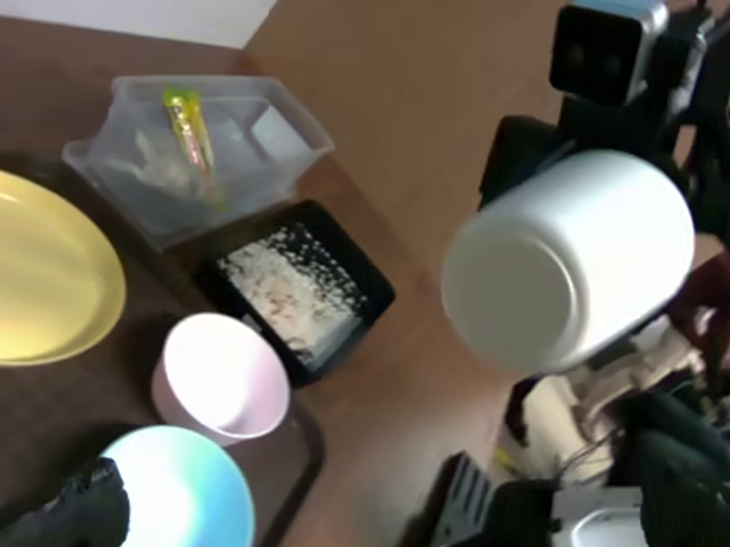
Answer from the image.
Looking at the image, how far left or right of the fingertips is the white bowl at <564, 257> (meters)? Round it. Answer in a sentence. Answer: I need to move sideways to line up with the white bowl at <564, 257>, and the move is 0.06 meters right.
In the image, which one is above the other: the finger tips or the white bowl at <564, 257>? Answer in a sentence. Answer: The white bowl at <564, 257> appears above the finger tips in the image.
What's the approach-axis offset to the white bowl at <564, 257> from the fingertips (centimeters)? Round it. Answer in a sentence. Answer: Projected onto the approach axis, the distance from the fingertips to the white bowl at <564, 257> comes to 8 centimeters.
